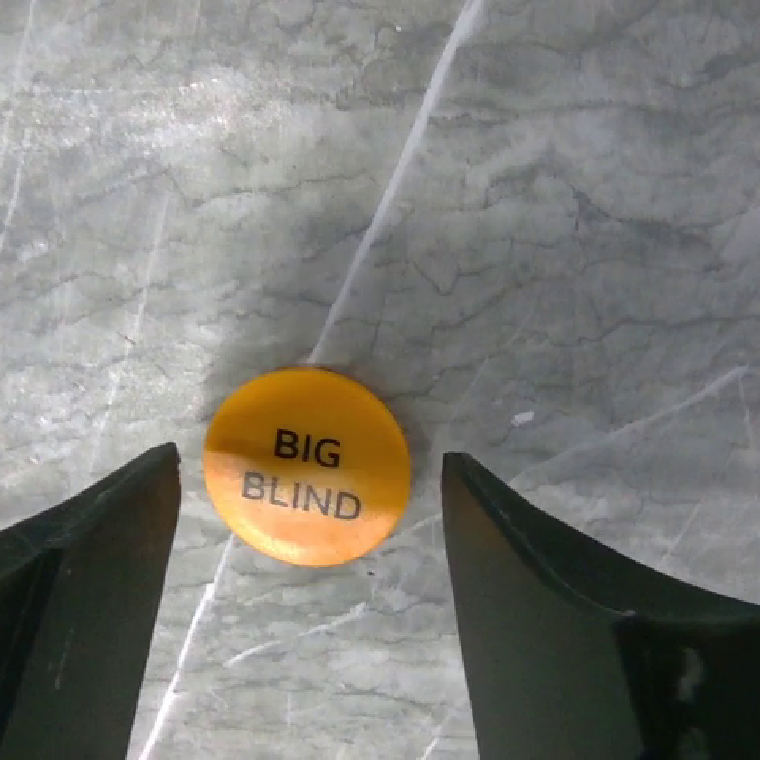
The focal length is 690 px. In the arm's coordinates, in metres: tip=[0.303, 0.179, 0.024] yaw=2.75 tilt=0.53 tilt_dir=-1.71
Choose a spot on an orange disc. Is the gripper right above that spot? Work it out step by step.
Orange disc: at (304, 466)
Where the gripper would land: (310, 454)
Offset right in the image ≈ -0.001 m
Offset up in the image ≈ -0.004 m
Image right, in the arm's axes = (cos(yaw), sin(yaw)) = (cos(2.75), sin(2.75)) = (-0.924, 0.382)
Image up, in the arm's axes = (-sin(yaw), cos(yaw)) = (-0.382, -0.924)
Move = offset right · image right + offset up · image up = -0.001 · (-0.924, 0.382) + (-0.004) · (-0.382, -0.924) = (0.002, 0.003) m
New position = tip + move = (0.303, 0.179) + (0.002, 0.003) = (0.305, 0.182) m
Length of the move = √(0.002² + 0.003²) = 0.004 m
Lined up (within 0.02 m)? 0.004 < 0.02, so yes
